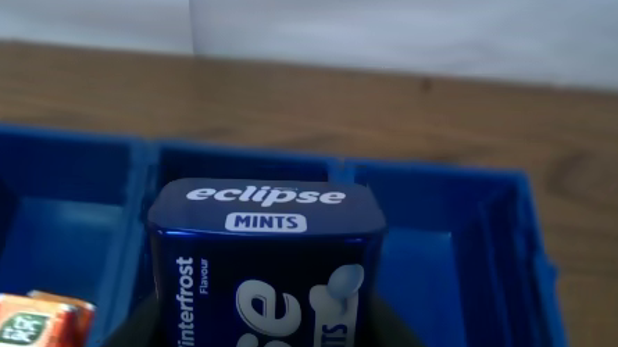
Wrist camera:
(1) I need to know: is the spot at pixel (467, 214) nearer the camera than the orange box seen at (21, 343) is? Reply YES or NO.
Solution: NO
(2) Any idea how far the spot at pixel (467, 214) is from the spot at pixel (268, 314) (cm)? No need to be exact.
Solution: 23
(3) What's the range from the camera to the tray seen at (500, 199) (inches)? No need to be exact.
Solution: 10
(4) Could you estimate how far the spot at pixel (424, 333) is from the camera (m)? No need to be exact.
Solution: 0.28
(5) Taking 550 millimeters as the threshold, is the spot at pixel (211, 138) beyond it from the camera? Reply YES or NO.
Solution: NO
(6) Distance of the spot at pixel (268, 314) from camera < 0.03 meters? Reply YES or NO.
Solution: NO
